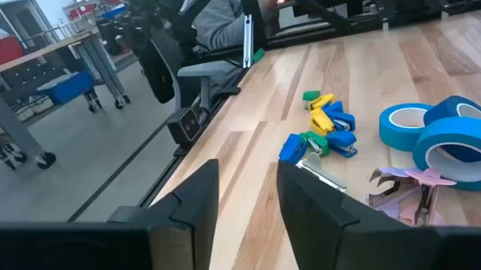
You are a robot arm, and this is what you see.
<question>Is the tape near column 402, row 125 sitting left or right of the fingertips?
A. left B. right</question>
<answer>B</answer>
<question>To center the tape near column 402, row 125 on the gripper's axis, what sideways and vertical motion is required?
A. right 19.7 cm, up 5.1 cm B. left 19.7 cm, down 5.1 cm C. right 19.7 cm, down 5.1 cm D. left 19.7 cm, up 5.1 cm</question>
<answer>C</answer>
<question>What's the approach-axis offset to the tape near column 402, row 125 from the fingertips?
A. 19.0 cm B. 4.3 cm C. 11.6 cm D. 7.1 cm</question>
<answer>A</answer>
